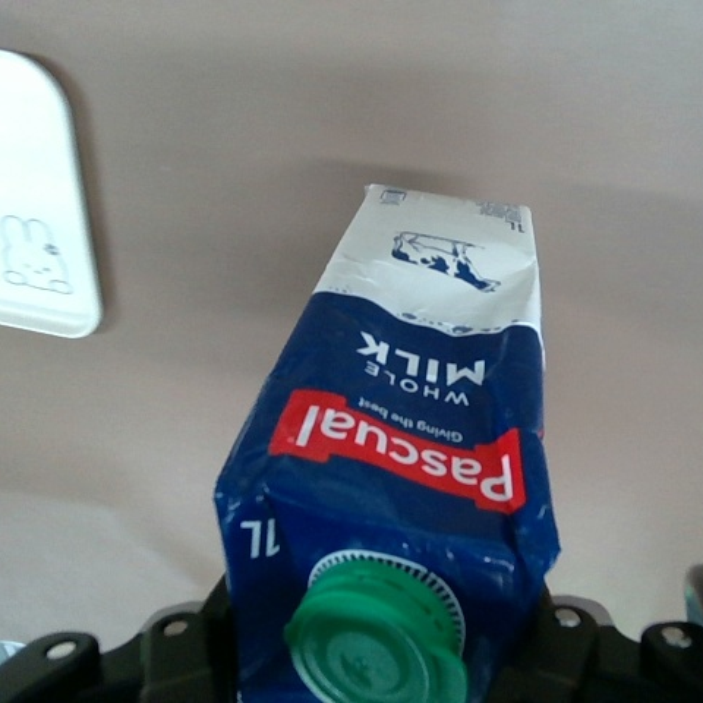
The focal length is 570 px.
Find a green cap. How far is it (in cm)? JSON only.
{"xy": [375, 645], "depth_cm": 10.5}
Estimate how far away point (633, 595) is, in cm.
56.4
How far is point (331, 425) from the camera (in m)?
0.125
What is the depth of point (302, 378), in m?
0.139
